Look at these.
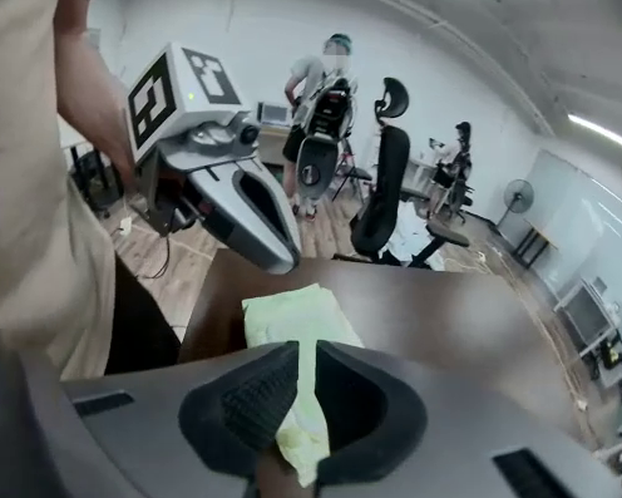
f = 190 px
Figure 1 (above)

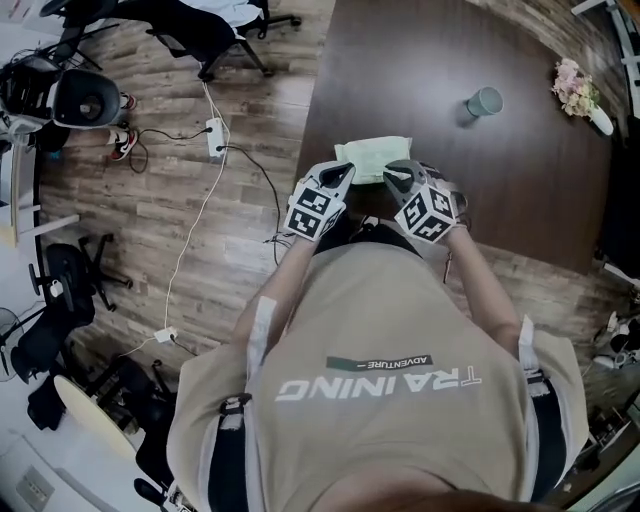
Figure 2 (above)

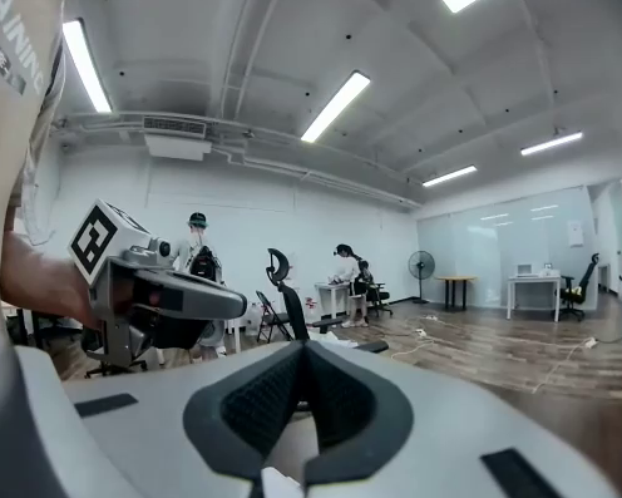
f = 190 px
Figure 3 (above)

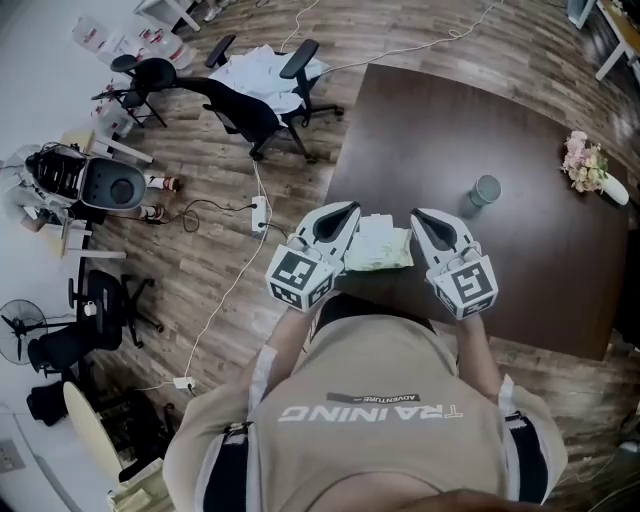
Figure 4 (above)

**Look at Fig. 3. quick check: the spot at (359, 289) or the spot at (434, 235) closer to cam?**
spot at (359, 289)

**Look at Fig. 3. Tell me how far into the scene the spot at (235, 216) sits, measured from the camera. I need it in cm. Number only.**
310.1

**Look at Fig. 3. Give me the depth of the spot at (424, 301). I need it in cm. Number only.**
464.0

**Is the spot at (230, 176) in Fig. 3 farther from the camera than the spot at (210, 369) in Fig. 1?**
yes

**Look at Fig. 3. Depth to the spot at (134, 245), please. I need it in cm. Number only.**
14.7

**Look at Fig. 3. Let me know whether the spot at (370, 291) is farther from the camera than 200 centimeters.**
yes

